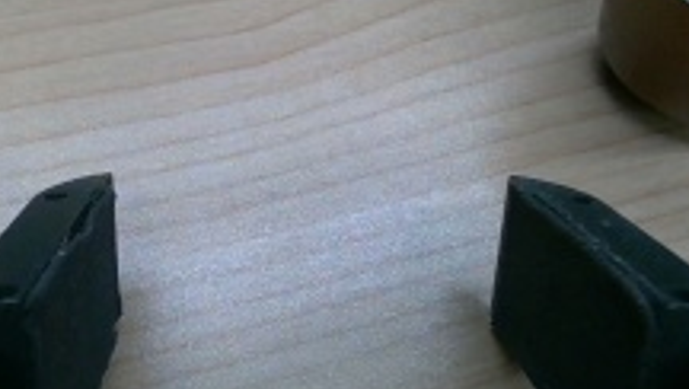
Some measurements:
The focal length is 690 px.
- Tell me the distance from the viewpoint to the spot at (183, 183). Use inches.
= 4.6
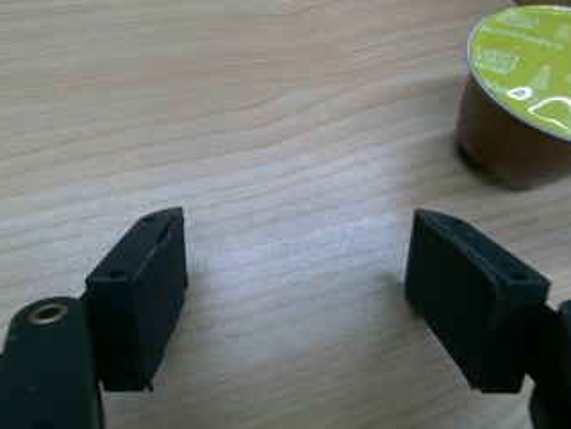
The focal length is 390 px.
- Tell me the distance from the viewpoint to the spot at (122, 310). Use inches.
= 2.5
